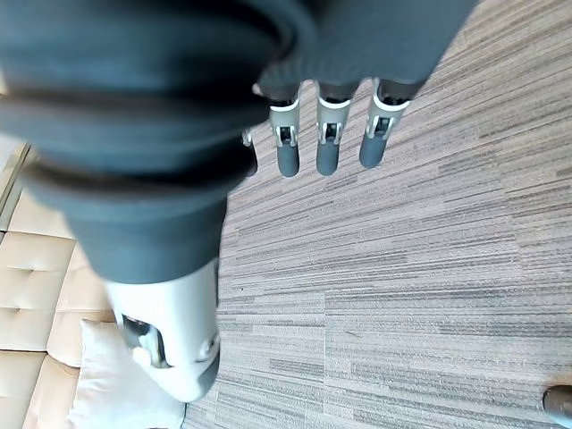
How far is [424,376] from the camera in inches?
23.87

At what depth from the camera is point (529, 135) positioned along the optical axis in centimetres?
58.6

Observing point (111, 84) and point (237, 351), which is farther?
point (237, 351)

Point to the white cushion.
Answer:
(117,385)

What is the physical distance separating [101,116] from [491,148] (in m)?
0.791

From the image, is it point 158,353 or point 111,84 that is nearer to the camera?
point 111,84

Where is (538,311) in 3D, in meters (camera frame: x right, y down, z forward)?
(0.480, 0.150, 0.514)

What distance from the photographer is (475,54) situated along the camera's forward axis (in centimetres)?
70.3

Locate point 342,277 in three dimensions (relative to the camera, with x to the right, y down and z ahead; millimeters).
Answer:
(193, 137, 793)

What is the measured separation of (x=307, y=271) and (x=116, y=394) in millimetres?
793

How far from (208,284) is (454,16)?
0.260 feet

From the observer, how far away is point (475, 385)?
1.793 ft

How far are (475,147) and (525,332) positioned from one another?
397mm

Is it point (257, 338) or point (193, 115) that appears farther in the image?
point (257, 338)

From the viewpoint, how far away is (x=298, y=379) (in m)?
0.803

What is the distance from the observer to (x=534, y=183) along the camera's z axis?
22.14 inches

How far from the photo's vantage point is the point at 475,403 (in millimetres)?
539

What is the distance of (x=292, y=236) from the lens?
37.78 inches
